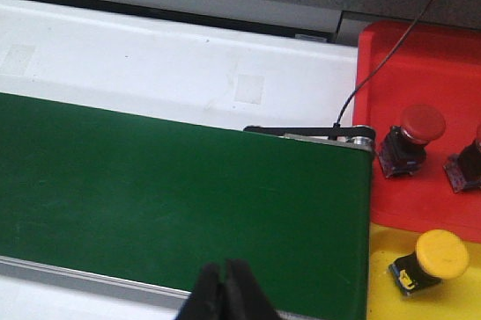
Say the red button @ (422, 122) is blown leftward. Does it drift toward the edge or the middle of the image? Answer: the middle
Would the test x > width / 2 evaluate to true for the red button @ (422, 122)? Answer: yes
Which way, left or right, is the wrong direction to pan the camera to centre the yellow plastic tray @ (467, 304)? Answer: left
